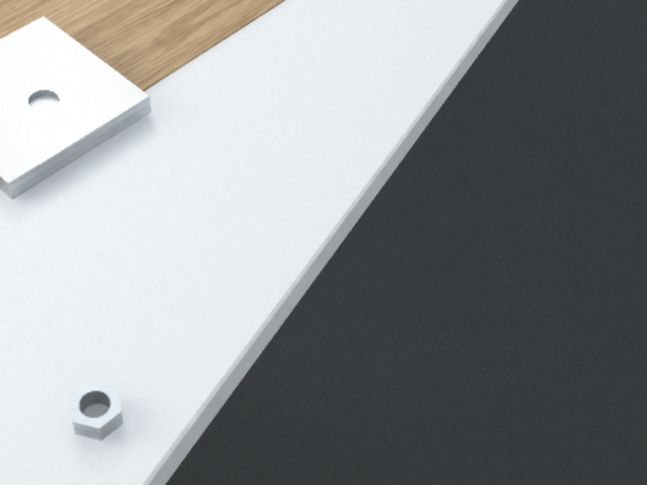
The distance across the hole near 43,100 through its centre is 2.1 centimetres.
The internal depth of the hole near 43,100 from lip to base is 0.5 centimetres.
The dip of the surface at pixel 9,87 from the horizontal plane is 0°.
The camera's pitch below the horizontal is 50°.
